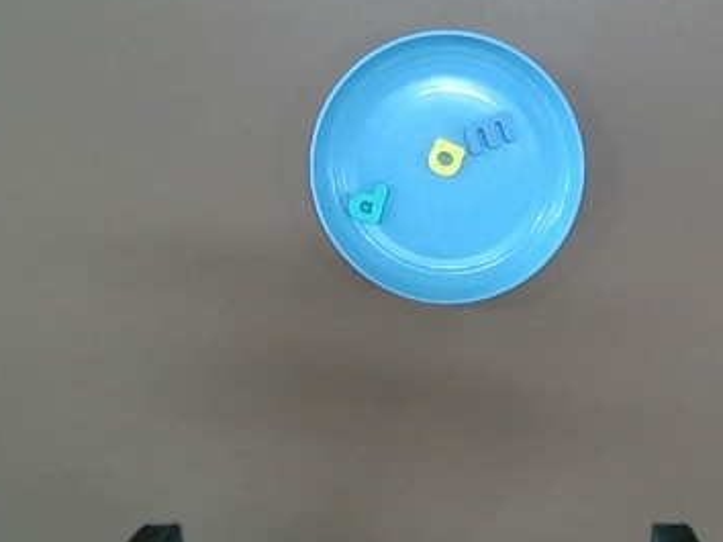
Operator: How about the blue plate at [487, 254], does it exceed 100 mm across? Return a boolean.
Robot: true
